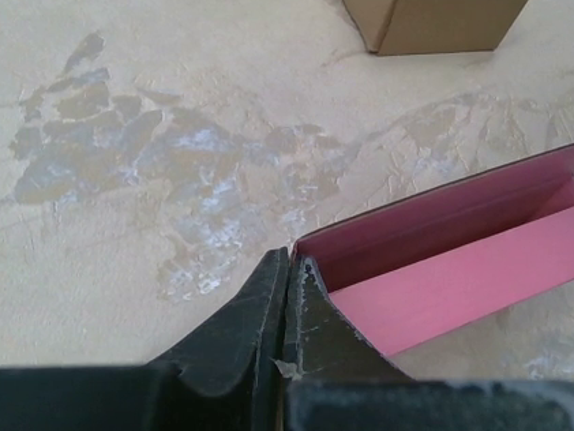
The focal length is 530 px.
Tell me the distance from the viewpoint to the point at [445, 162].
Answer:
11.7 inches
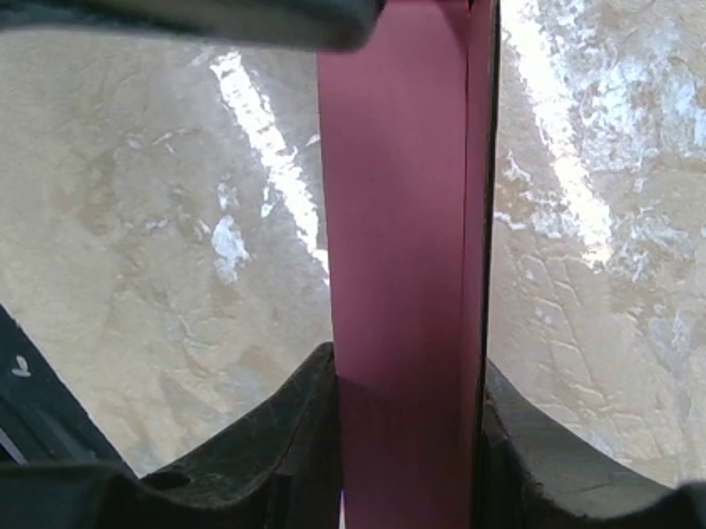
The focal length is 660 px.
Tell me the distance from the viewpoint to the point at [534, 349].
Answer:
8.1 inches
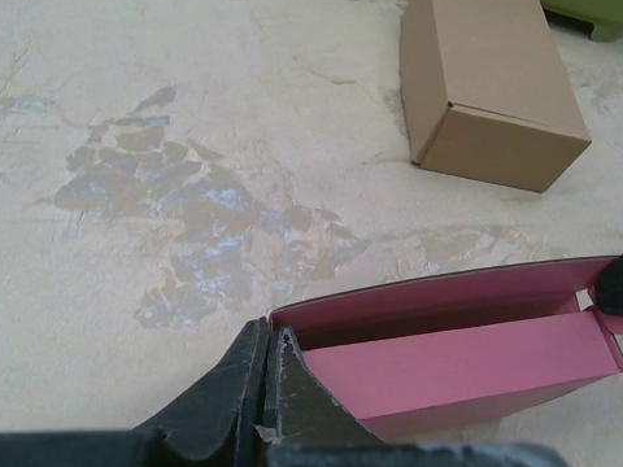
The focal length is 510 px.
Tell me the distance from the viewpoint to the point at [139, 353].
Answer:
8.9 inches
